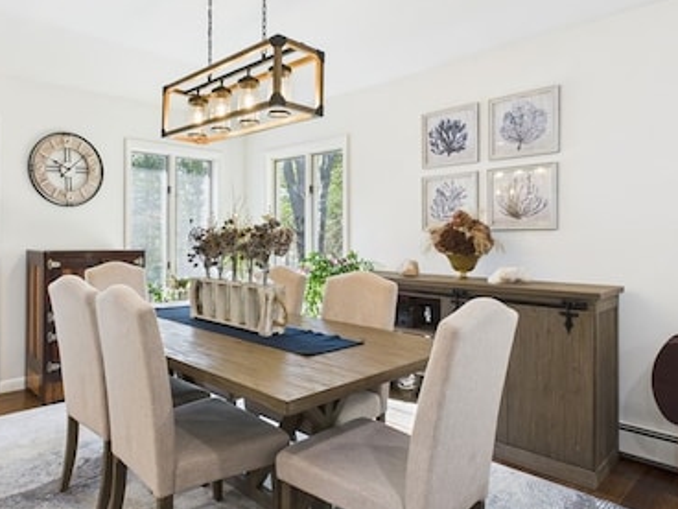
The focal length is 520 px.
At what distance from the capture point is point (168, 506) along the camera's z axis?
1772 mm

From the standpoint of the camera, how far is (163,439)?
5.70 ft

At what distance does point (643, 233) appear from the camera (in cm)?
327

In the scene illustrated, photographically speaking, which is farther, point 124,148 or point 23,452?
point 124,148

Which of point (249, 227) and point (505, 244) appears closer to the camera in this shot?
point (249, 227)

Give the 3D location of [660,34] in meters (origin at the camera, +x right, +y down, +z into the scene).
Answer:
(1.72, -1.23, 3.14)

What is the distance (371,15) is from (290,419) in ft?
8.11

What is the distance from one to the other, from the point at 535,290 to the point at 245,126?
5.93 feet

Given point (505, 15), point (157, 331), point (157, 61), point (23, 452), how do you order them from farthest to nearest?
1. point (157, 61)
2. point (505, 15)
3. point (23, 452)
4. point (157, 331)

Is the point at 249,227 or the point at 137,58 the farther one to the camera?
the point at 137,58

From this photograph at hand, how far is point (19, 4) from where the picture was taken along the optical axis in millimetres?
2782

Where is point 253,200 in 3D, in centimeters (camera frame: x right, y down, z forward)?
(-93, -58, 536)

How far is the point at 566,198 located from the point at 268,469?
2418 mm

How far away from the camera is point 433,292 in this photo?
3.47 meters

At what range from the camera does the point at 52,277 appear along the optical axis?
349cm

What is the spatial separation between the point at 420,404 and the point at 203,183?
4103 mm

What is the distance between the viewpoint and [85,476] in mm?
2566

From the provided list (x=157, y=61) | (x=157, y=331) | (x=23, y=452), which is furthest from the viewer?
(x=157, y=61)

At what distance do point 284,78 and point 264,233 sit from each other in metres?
0.70

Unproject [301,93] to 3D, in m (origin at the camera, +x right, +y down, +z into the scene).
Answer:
(-0.35, -1.42, 4.44)

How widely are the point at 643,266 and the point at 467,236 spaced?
921mm

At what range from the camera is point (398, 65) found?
403 centimetres

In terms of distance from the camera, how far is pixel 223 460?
6.25 feet
